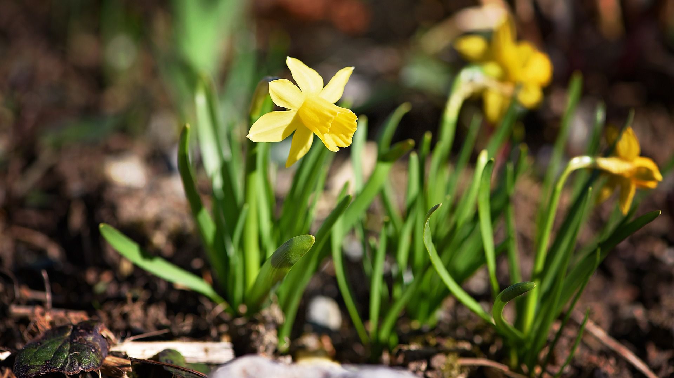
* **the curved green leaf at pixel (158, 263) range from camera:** 11.2 inches.
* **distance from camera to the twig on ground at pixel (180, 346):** 11.2 inches.
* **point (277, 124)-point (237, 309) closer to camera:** Point (277, 124).
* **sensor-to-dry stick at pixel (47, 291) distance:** 11.8 inches.
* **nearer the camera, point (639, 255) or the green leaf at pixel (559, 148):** The green leaf at pixel (559, 148).
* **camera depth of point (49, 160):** 16.8 inches.
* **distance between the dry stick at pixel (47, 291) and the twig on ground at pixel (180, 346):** 2.9 inches.
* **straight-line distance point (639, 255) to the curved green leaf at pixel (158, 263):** 11.7 inches.
